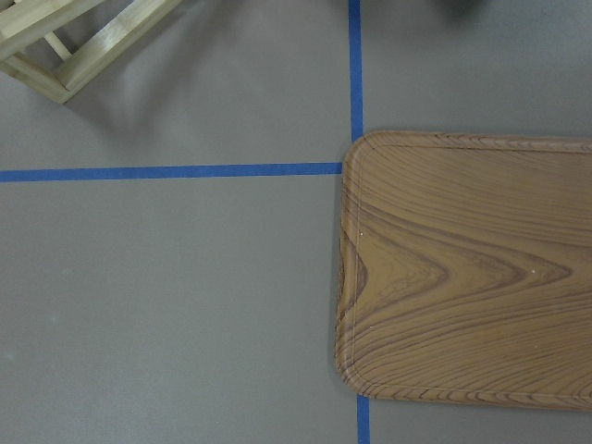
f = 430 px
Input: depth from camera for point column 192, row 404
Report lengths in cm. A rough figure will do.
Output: 36 cm.
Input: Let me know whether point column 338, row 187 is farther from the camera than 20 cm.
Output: Yes.
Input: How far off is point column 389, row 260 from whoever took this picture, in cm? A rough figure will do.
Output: 34 cm.
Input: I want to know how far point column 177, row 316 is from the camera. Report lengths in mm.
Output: 363 mm.
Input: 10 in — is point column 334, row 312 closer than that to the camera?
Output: No.
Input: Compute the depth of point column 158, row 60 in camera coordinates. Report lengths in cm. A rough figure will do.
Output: 37 cm.
